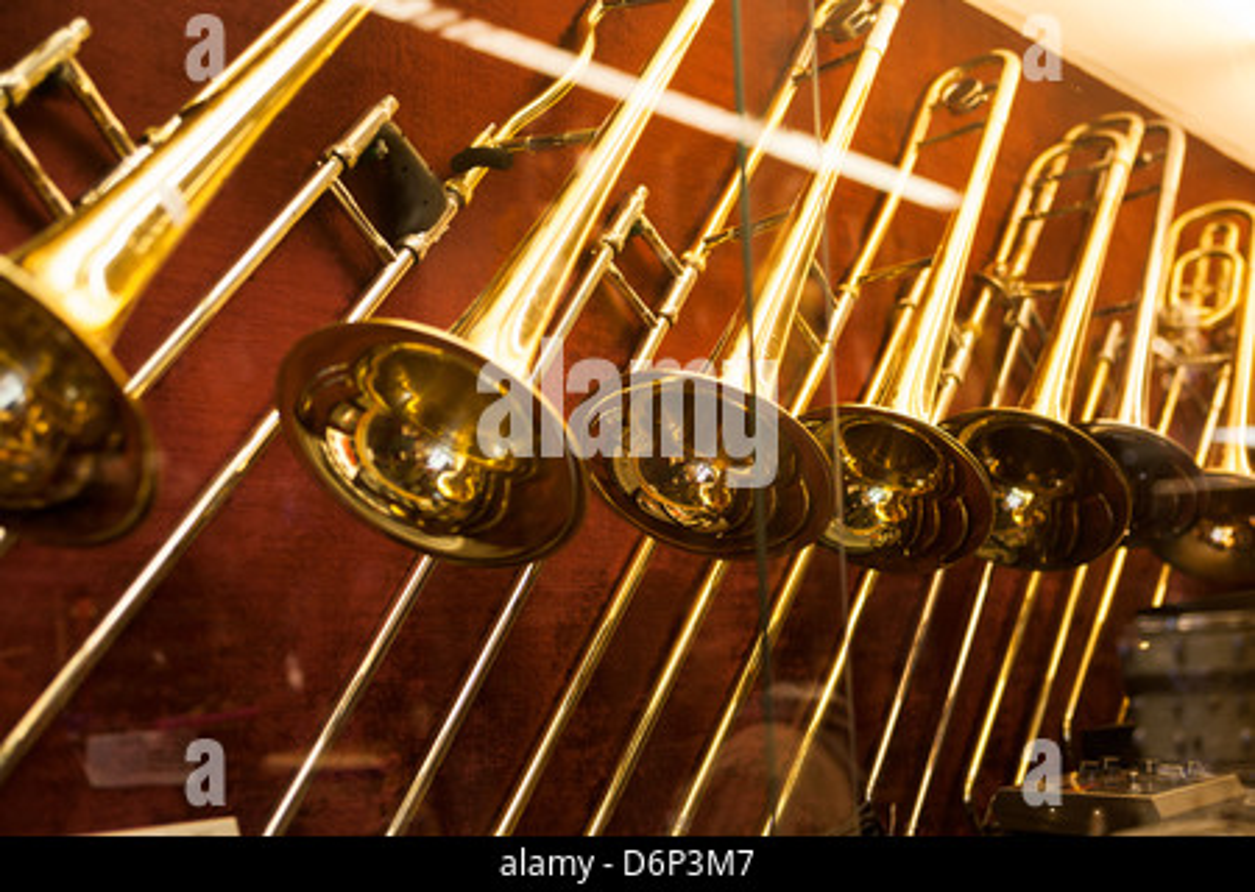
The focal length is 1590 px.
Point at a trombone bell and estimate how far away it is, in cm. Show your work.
Location: (433, 441)
Edge pixels: (285, 358), (575, 525)
Size in the image = √((575 − 285)² + (525 − 358)²) = 335 px
Actual size ≈ 20.5 cm
Depth = focal length × actual size ÷ size in the image = 1590 × 20.5 ÷ 335 = 97.3 cm
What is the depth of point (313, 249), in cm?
111.0
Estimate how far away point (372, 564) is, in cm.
111.0
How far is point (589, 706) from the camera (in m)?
1.21
